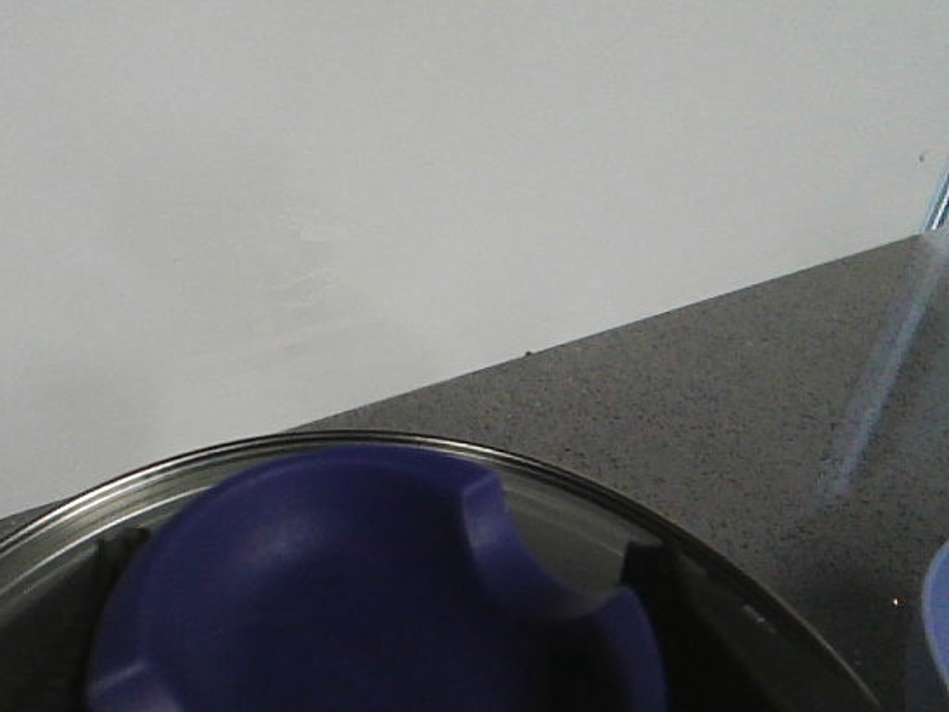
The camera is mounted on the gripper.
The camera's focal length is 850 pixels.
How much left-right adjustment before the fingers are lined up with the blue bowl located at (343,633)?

0.6 centimeters to the left.

